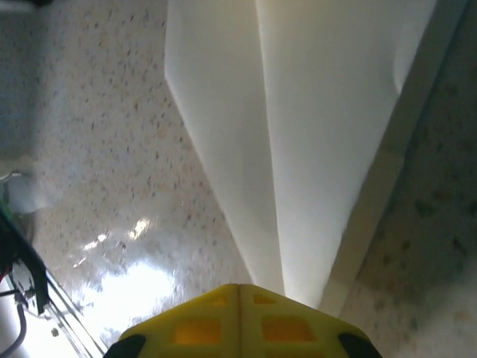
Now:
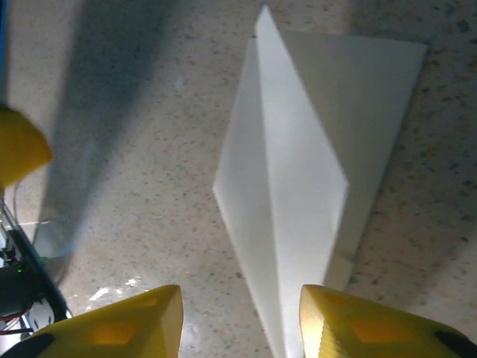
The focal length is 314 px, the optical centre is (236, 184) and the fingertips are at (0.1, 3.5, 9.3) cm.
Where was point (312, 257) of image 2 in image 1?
[338, 167]
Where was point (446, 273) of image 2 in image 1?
out of view
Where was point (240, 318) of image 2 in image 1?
[234, 275]
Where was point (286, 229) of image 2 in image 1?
[290, 131]
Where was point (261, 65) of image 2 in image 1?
out of view
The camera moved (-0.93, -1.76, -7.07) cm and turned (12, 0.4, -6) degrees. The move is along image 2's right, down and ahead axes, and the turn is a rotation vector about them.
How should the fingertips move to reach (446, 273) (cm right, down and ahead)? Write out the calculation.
In image 1: out of view, so can't triangulate
Depth ≈ 12.3 cm
Right of the camera ≈ 8.4 cm
Down from the camera ≈ 3.5 cm
From the fingertips = (right, down, depth) − fingertips = (8.4, 3.5, 12.3) − (0.1, 3.5, 9.3) = (8.3, 0.0, 3.0) cm
Would the fingertips close on that exact spot? no
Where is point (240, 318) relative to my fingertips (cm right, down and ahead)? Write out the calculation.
In image 1: (234, 275)
Lens distortion: small
With the camera's turn undone = (234, 275) rotated by (-12, -0.4, 6) degrees = (218, 351)
Shift in y = 351 − 318 = 33 px
Pixels from centre = 351 − 184 = 167 px
Depth = (focal length × move down − pixels from centre × move ahead) / shift = (314 × (-1.76) − 167 × (-7.07)) / 33 = (-552.64 − (-1180.69)) / 33 = 628.05 / 33 = 19.0 cm
Right of the camera = (x − centre x) × depth / focal length = (240 − 236) × 19.0 / 314 = 0.2 cm
Down from the camera = (y − centre y) × depth / focal length = (318 − 184) × 19.0 / 314 = 8.1 cm
From the fingertips = (right, down, depth) − fingertips = (0.2, 8.1, 19.0) − (0.1, 3.5, 9.3) = (0.1, 4.6, 9.7) cm
Would the fingertips close on that exact spot? no
